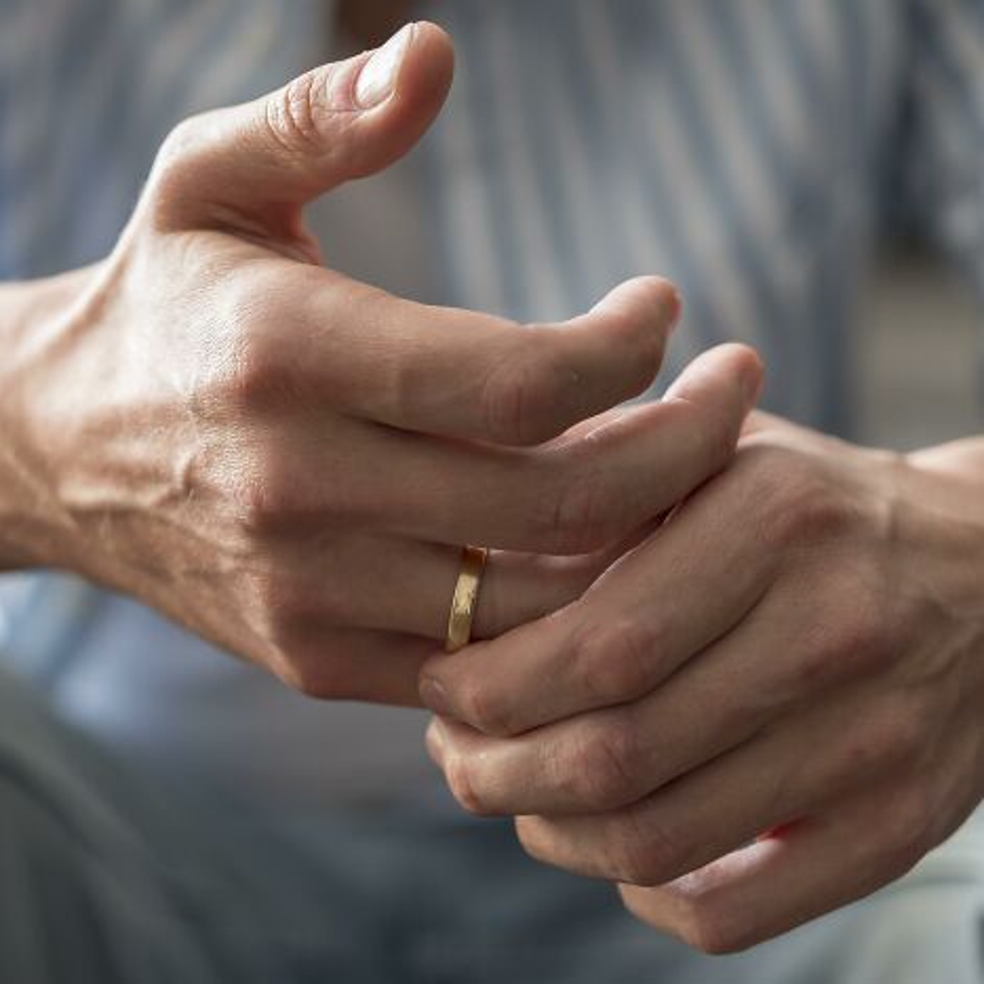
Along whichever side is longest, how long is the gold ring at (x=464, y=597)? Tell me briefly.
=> Best guess, 0.021m.
